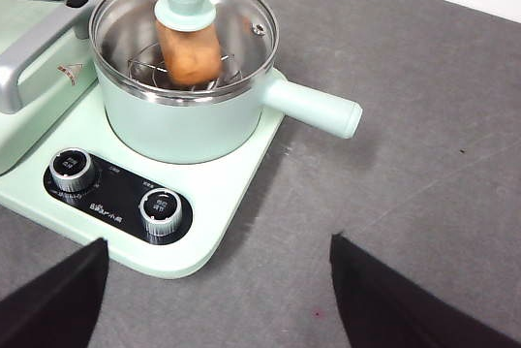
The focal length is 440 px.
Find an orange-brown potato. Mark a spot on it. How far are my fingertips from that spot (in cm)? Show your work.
Where the fingertips would meet: at (222, 250), depth ≈ 12.3 cm
Orange-brown potato: at (193, 54), depth ≈ 36.6 cm
Forward = object depth - fingertip depth = 36.6 - 12.3 = 24.3 cm
Right of the fingertips ≈ -2.2 cm
Down from the fingertips ≈ -10.6 cm
Total distance = √(forward² + right² + down²) = √(24.3² + (-2.2)² + (-10.6)²) = 26.6 cm
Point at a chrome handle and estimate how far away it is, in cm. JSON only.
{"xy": [74, 12], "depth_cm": 39.5}
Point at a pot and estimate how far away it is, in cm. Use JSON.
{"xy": [170, 123], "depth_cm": 34.5}
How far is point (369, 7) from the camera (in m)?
0.64
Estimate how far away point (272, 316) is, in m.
0.37
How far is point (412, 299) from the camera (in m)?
0.09
